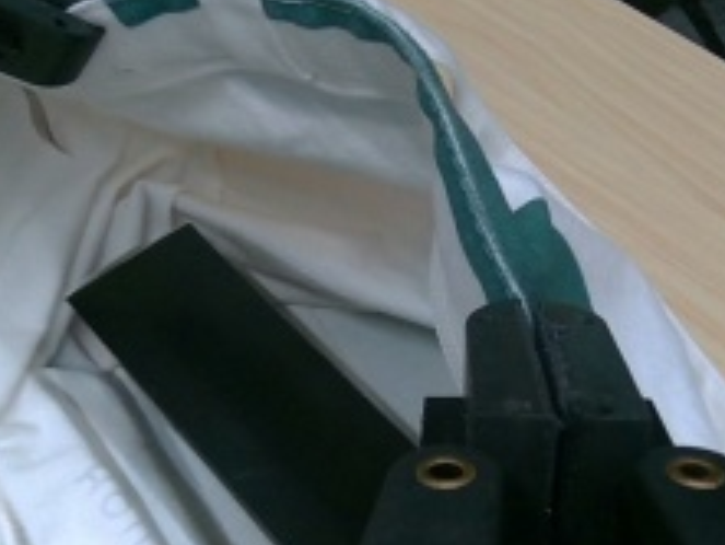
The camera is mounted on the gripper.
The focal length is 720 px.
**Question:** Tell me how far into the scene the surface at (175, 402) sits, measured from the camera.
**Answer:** about 22.3cm

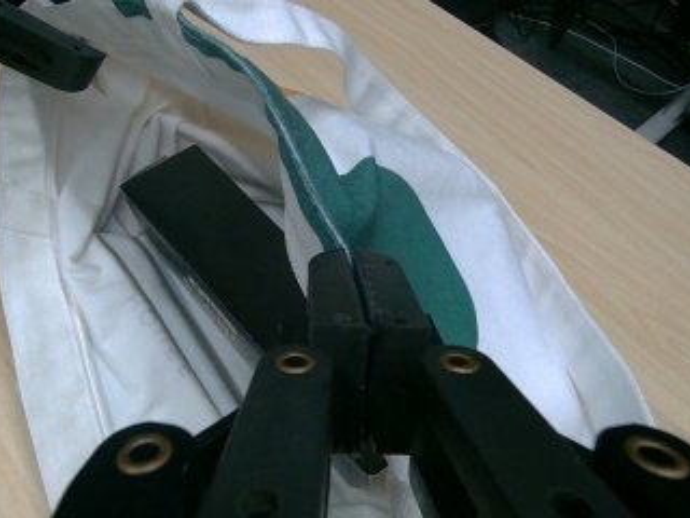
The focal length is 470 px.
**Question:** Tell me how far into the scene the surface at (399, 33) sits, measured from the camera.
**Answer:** about 44.3cm

